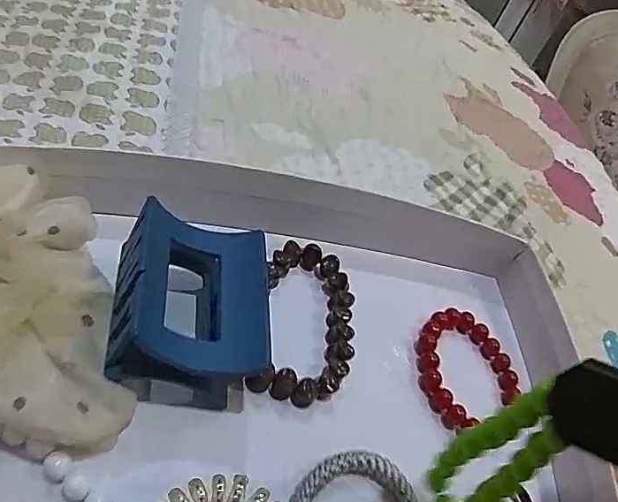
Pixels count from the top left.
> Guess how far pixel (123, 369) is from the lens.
0.164 m
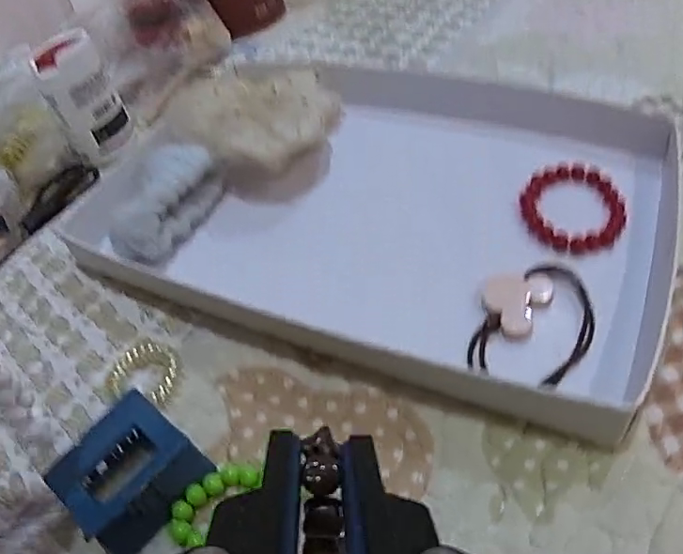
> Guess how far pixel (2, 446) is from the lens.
0.269 m
